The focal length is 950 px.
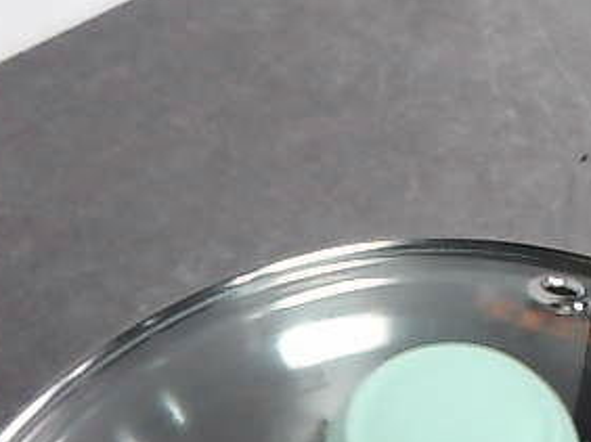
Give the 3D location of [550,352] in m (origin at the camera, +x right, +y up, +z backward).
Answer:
(0.046, -0.024, -0.168)

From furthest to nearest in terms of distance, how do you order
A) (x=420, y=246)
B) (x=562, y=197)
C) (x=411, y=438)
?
(x=562, y=197), (x=420, y=246), (x=411, y=438)

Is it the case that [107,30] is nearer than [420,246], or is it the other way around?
[420,246]

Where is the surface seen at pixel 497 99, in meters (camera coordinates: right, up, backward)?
(0.104, 0.064, -0.487)

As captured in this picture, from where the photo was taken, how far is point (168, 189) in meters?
0.447

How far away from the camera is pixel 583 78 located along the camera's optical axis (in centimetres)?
49.6

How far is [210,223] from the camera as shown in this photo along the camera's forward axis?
0.429m

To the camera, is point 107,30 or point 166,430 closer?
point 166,430

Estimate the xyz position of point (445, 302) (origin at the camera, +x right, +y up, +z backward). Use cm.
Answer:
(2.8, -1.5, -17.7)

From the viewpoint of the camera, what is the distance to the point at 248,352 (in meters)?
0.175

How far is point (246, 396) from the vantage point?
6.76 inches

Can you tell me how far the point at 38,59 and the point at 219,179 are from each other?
148mm

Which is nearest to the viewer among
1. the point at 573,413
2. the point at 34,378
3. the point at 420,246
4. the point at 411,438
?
the point at 411,438

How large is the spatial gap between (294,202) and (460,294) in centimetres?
26.0

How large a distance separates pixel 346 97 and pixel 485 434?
0.403 m

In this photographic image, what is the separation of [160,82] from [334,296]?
13.93 inches

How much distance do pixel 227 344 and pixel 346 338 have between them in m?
0.021

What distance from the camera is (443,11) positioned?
0.558 m

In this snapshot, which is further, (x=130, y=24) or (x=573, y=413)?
(x=130, y=24)

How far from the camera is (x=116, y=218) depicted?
43.4 cm

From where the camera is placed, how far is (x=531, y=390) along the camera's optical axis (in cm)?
10.6

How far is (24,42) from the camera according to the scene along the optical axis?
0.548 m

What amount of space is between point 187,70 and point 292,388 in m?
0.371
